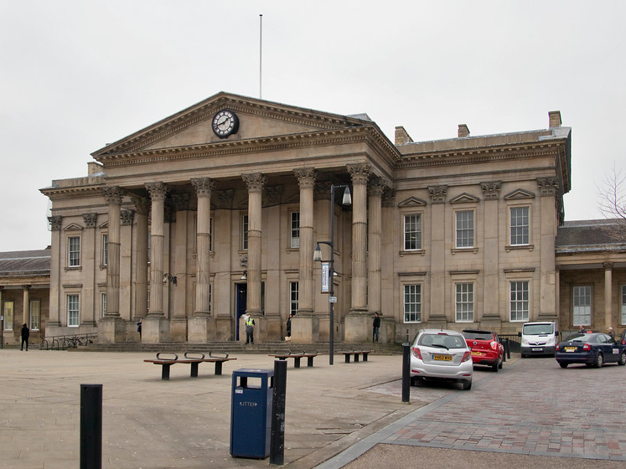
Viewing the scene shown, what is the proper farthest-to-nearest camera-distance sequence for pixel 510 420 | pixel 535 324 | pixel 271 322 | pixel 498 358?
pixel 271 322
pixel 535 324
pixel 498 358
pixel 510 420

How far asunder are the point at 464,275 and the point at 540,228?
466cm

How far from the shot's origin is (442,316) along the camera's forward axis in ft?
132

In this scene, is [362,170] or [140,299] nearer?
[362,170]

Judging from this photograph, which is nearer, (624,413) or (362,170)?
(624,413)

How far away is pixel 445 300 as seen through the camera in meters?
40.5

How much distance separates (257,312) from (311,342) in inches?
145

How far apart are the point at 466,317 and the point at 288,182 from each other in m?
12.3

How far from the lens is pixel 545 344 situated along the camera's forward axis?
33871 millimetres

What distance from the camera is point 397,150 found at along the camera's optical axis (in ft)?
134

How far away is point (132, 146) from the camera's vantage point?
1653 inches

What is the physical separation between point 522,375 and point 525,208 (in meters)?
17.2

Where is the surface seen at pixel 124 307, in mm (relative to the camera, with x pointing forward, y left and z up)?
(43629, 11102, -4316)

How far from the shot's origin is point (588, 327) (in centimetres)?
4028

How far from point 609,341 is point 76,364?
19437 millimetres

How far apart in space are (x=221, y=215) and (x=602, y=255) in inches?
832

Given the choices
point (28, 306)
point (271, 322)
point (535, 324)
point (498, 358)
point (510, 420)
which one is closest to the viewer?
point (510, 420)

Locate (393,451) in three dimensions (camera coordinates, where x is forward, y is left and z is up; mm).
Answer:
(10415, -1124, -3041)

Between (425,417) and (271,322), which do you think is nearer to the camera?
(425,417)

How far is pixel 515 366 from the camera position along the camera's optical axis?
28723mm

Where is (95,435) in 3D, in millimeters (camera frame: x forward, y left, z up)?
(6999, 2059, -1896)

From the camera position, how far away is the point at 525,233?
129 ft

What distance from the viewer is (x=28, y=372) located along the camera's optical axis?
20.9 meters
